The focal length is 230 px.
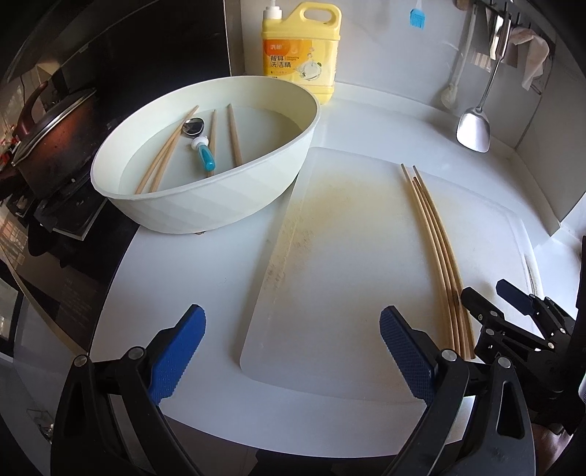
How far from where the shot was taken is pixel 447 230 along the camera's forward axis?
0.208 m

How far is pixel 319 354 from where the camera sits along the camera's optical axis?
0.147m

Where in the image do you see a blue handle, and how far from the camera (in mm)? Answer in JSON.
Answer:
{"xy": [201, 147], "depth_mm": 229}

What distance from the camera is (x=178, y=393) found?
0.132 meters

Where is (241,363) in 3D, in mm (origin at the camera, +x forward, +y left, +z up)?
(145, 38, -87)

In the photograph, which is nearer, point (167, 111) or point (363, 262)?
point (363, 262)

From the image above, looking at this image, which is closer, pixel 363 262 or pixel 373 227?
pixel 363 262

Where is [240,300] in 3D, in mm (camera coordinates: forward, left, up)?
(176, 42, -46)

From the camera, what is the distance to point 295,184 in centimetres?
23.9

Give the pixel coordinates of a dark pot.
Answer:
(40, 147)

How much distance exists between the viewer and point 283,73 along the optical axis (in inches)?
12.63

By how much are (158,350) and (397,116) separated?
0.513 m

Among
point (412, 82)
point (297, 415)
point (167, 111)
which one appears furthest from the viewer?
point (412, 82)

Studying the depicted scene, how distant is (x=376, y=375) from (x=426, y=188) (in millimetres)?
215

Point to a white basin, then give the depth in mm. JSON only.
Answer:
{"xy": [205, 205], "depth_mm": 165}

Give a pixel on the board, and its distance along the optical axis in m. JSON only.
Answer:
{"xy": [348, 256], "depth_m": 0.190}

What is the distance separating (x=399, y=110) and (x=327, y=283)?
44.3cm

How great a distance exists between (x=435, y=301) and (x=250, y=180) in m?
0.187

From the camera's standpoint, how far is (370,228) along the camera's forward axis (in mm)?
206

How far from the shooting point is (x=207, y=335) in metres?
0.160

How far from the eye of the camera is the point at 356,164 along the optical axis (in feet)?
0.850

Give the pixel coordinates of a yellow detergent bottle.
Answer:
(300, 48)
